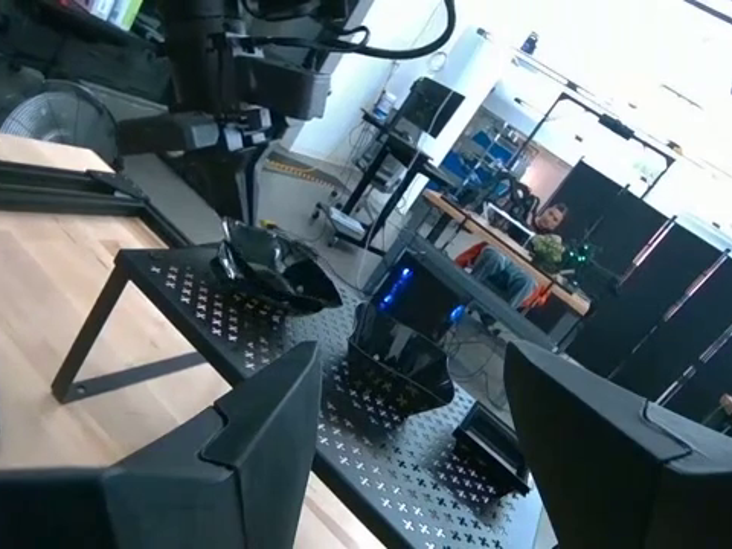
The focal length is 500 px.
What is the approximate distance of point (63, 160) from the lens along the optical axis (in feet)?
2.213

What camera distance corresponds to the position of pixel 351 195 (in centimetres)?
415.1

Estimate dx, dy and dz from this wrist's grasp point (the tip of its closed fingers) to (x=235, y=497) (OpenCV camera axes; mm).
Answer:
(-28, 8, -51)

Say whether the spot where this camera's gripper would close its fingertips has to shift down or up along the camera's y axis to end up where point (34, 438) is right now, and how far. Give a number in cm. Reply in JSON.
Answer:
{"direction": "down", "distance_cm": 9.3}

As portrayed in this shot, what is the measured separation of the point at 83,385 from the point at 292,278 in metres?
0.187

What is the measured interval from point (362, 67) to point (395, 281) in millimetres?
2715

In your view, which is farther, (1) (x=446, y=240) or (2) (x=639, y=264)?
(2) (x=639, y=264)

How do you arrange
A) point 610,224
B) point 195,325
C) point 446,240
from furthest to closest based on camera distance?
point 610,224
point 446,240
point 195,325

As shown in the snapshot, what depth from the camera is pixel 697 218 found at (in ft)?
13.802

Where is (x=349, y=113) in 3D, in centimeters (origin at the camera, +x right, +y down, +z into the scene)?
(-16.1, -163.3, 500.8)

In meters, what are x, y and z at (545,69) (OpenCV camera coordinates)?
(1.677, -1.922, 4.574)

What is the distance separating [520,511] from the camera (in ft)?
1.081

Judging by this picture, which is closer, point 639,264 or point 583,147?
point 583,147

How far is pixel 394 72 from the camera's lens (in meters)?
5.068

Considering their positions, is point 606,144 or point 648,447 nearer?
point 648,447

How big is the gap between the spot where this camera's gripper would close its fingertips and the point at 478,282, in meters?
3.193

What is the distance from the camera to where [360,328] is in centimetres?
39.0

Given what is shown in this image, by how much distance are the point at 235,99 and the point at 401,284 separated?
2.741 m

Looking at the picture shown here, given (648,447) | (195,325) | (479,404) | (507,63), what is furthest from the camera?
(507,63)

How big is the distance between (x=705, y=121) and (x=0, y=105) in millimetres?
4844

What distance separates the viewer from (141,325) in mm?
493

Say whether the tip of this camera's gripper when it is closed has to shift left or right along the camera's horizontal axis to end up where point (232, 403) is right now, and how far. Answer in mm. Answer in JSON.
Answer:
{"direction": "left", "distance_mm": 32}

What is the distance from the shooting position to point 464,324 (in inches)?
135.86

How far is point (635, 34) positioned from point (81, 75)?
14.485 feet

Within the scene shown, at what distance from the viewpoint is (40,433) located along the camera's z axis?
0.342 metres

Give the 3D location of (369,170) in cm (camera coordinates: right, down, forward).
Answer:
(3.3, -85.9, 405.8)

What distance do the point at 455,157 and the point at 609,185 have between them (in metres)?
1.333
